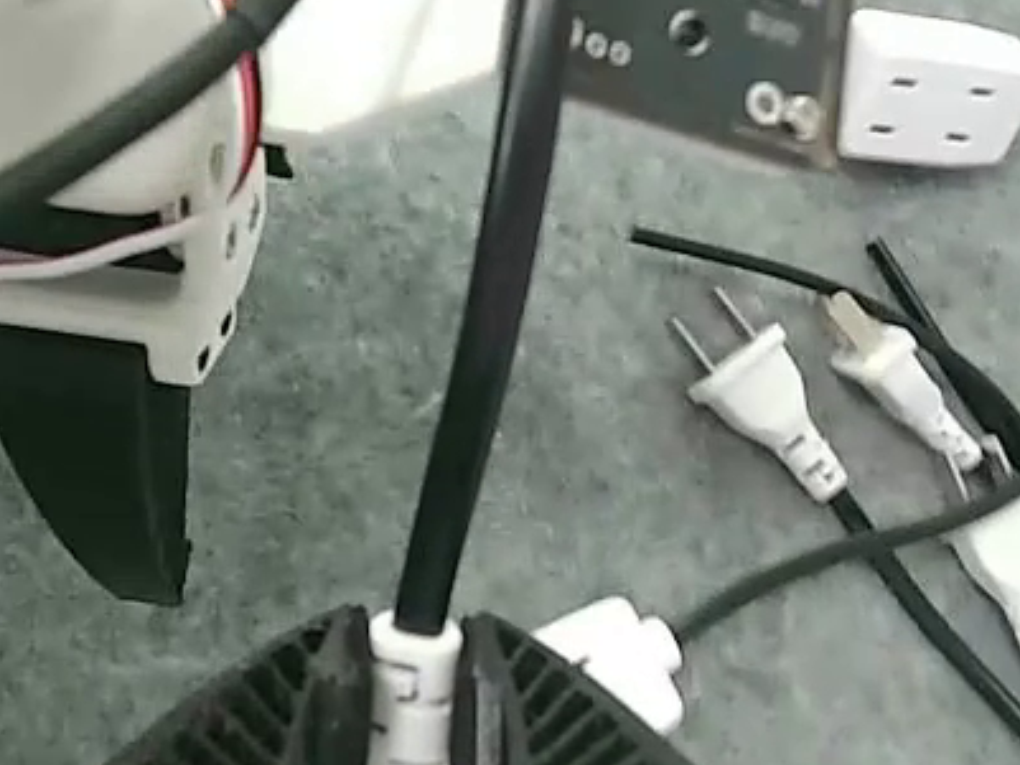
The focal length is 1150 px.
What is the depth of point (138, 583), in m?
0.17
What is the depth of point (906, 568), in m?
0.26
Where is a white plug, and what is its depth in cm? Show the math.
Location: (942, 95)
Edge pixels: (937, 167), (950, 20)
Span in the image = √((950 − 937)² + (167 − 20)²) = 148 px
Real span ≈ 3.3 cm
Depth = focal length × real span / span in the image = 1150 × 3.3 / 148 = 25.6 cm
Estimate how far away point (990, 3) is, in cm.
31.4
